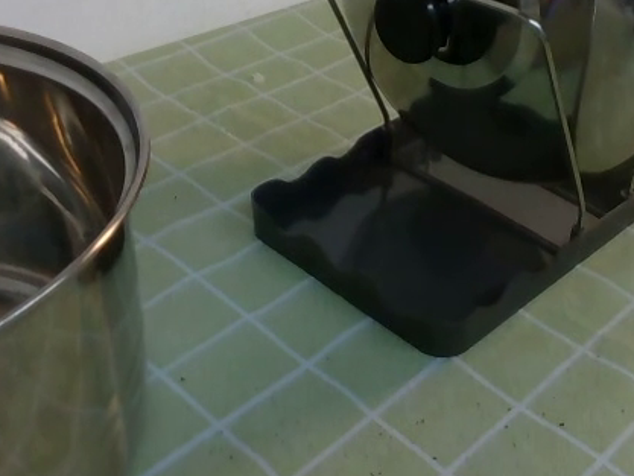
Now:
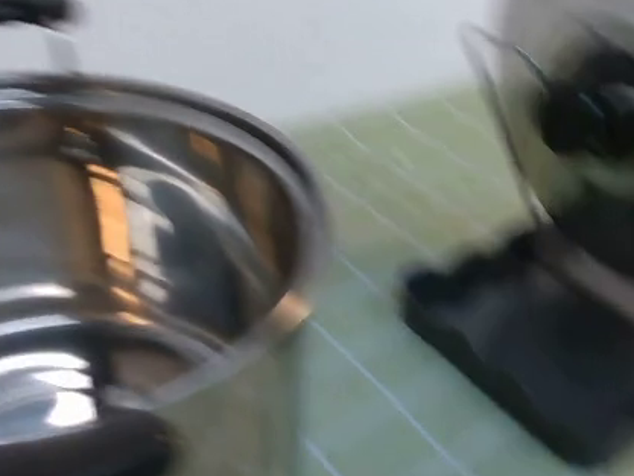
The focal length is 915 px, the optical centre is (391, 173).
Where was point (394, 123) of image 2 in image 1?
[247, 40]
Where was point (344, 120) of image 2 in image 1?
[194, 41]
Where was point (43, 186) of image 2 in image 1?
out of view
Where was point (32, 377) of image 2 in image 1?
out of view
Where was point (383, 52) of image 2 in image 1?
out of view
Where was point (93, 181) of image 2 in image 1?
out of view
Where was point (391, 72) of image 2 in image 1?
out of view
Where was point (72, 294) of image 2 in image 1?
out of view
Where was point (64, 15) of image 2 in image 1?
out of view
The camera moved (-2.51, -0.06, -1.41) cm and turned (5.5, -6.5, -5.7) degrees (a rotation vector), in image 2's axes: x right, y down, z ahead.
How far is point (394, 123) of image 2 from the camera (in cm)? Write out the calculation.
Match in image 1: (247, 40)
Lens distortion: small
Corrected for the turn = (247, 40) rotated by (-5.5, 6.5, 5.7) degrees = (362, 121)
Disparity in x = 362 - 394 = -32 px
Pixels from centre = 362 - 391 = -29 px
Depth = (focal length * move right - pixels from centre * move ahead) / disparity = (915 * (-2.51) - (-29) * (-1.41)) / (-32) = (-2296.65 - 40.89) / (-32) = -2337.54 / (-32) = 73.0 cm
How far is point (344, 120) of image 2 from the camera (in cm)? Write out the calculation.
Match in image 1: (194, 41)
Lens distortion: small
Corrected for the turn = (194, 41) rotated by (-5.5, 6.5, 5.7) degrees = (311, 118)
Disparity in x = 311 - 344 = -33 px
Pixels from centre = 311 - 391 = -80 px
Depth = (focal length * move right - pixels from centre * move ahead) / disparity = (915 * (-2.51) - (-80) * (-1.41)) / (-33) = (-2296.65 - 112.8) / (-33) = -2409.45 / (-33) = 73.0 cm
